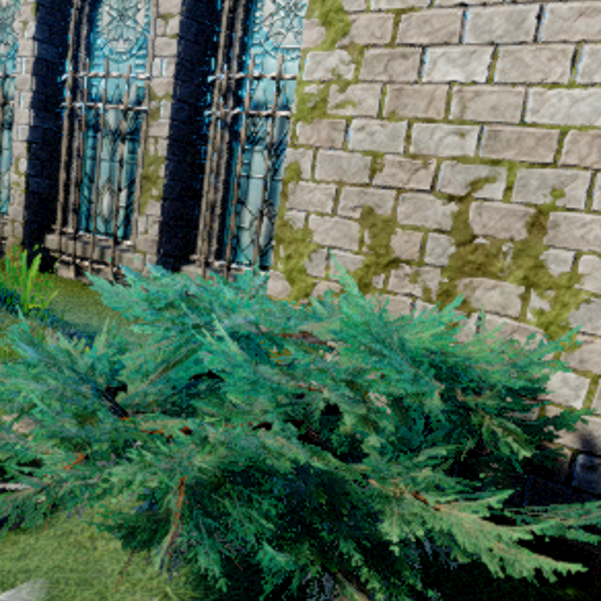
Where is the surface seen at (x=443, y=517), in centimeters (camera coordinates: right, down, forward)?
(47, 72, 211)

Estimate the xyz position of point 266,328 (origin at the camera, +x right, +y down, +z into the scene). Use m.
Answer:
(-0.16, 0.14, 3.06)

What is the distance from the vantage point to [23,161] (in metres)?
10.2

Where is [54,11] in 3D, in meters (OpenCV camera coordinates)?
(-3.64, -4.24, 10.09)

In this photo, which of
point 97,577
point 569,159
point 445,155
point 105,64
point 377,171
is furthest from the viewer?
point 105,64

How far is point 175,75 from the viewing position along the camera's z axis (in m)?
8.31

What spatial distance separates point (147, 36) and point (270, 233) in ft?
11.4

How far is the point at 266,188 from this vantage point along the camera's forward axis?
7.72 meters

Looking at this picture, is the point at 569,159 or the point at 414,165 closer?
the point at 569,159

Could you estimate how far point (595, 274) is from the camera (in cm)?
314

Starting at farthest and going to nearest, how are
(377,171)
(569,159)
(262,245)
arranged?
(262,245) → (377,171) → (569,159)

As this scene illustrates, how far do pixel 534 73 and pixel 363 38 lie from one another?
1.03 m

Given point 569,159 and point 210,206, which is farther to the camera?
point 210,206

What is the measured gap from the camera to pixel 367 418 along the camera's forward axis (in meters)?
2.53

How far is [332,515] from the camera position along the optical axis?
223cm

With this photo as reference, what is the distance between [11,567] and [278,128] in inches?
237

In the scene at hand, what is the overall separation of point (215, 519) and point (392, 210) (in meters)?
2.22

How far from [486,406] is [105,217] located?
823 centimetres

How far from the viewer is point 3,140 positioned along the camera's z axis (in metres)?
11.4

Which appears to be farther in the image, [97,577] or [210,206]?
[210,206]

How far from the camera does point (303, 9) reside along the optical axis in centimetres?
779

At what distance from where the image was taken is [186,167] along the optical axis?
342 inches

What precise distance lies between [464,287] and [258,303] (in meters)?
1.10
